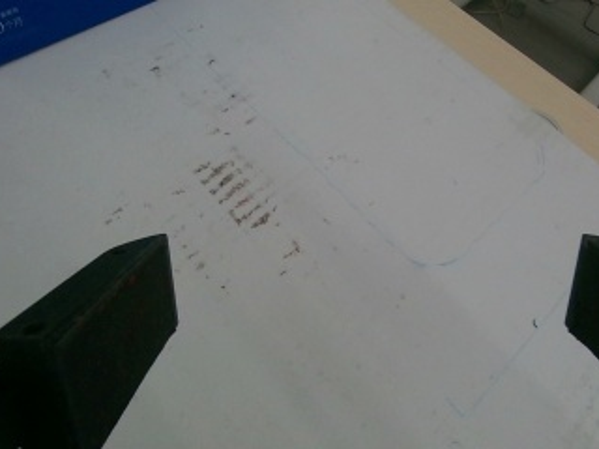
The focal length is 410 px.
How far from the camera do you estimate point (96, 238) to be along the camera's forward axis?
0.299 m

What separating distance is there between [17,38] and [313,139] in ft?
0.865

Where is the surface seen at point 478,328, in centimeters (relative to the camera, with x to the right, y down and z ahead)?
(12.4, 7.2, 27.4)

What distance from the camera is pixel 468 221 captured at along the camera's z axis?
0.311m

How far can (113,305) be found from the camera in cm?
7.2

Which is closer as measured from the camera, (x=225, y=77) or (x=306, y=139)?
(x=306, y=139)

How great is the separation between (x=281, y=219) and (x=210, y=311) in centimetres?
8.3

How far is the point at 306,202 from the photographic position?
315mm

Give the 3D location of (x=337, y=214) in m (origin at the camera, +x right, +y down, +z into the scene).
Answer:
(0.030, -0.008, 0.311)

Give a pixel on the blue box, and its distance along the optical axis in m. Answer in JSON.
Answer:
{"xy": [36, 28], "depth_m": 0.364}

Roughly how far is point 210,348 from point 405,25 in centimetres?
36.4

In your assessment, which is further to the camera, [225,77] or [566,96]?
[566,96]

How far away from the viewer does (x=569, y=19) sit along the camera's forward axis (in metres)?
1.390

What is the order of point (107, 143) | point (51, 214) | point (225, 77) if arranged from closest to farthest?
point (51, 214), point (107, 143), point (225, 77)

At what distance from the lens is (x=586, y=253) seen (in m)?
0.083

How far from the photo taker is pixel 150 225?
30.4 cm

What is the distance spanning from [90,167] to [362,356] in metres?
0.248

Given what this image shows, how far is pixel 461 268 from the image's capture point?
0.962ft
